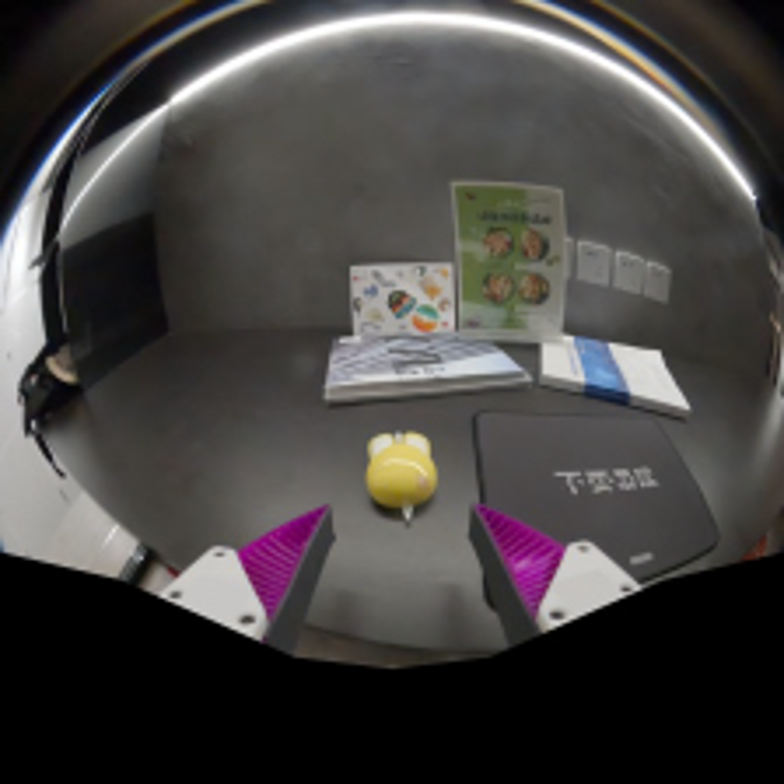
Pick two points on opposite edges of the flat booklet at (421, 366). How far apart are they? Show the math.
Actual size ≈ 30.7 cm
Opposite edges: (326, 370), (515, 363)
Apparent size = √((515 − 326)² + (370 − 363)²) = 189 px
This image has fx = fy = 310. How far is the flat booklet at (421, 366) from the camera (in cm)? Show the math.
Distance from the camera = focal length × actual size / apparent size = 310 × 30.7 / 189 = 50.4 cm
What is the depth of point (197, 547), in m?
0.200
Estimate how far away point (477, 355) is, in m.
0.515
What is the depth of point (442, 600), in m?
0.176
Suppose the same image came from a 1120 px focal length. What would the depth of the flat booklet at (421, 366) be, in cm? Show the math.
Distance from the camera = focal length × actual size / apparent size = 1120 × 30.7 / 189 = 181.9 cm
